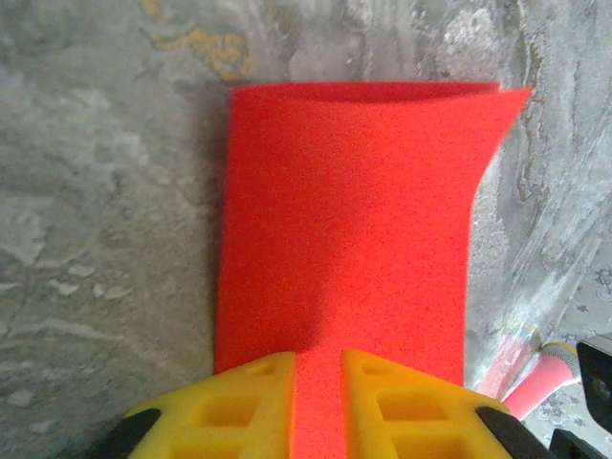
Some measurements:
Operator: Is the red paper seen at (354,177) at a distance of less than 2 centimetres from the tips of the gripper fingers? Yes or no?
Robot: No
